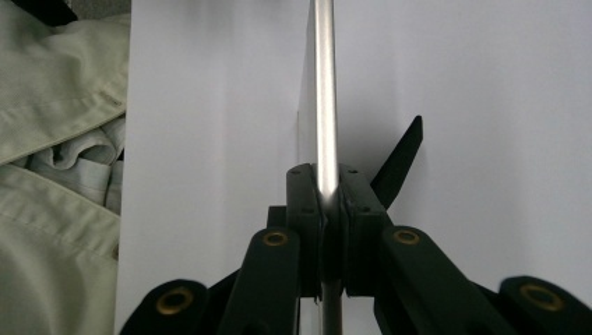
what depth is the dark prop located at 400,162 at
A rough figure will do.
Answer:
approximately 23 cm
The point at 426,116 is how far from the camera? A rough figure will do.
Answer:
approximately 24 cm
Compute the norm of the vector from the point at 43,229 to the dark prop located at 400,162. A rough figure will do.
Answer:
approximately 34 cm
